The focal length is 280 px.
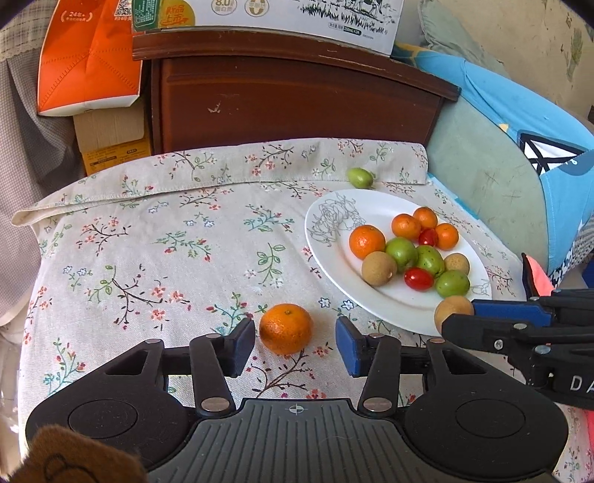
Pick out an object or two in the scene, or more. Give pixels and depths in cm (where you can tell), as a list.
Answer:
- orange box (88,55)
- mandarin (286,328): 15.9 cm
- blue cushion (538,148)
- milk box (297,11)
- brown fruit (450,310): 14.1 cm
- dark wooden cabinet (297,100): 30.7 cm

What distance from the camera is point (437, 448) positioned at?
40mm

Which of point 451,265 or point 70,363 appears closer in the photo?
point 70,363

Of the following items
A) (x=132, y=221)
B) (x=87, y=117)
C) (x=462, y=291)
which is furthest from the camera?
(x=87, y=117)

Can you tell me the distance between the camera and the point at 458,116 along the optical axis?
15.05 inches

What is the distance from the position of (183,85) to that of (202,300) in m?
0.23

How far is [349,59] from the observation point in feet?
0.89

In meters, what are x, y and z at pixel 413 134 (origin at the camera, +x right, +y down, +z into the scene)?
(0.200, -0.213, 0.417)

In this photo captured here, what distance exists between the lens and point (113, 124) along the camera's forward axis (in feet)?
1.05

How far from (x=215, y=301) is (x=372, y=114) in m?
0.34

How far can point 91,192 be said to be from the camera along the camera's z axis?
23.3cm

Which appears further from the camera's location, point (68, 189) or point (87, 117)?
point (87, 117)

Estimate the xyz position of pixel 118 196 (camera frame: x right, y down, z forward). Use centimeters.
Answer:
(-19.2, -6.5, 24.7)

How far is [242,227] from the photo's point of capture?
0.25m

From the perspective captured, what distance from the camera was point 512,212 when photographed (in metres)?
0.33

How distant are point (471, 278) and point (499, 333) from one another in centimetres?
16.7

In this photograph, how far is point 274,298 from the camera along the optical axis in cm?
20.3

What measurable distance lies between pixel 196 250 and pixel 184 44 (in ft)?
0.69
